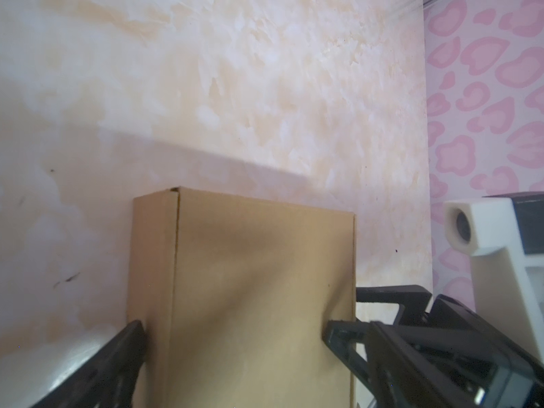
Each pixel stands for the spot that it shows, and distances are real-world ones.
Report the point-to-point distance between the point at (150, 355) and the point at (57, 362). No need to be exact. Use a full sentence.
In the real scene, the point at (150, 355) and the point at (57, 362) are separated by 2 inches, point to point.

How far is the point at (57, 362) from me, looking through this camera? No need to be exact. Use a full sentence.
Seen from the camera, the point at (57, 362) lies at a depth of 4 inches.

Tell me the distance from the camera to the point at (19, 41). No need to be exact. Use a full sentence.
The distance between the lens and the point at (19, 41) is 3 inches.

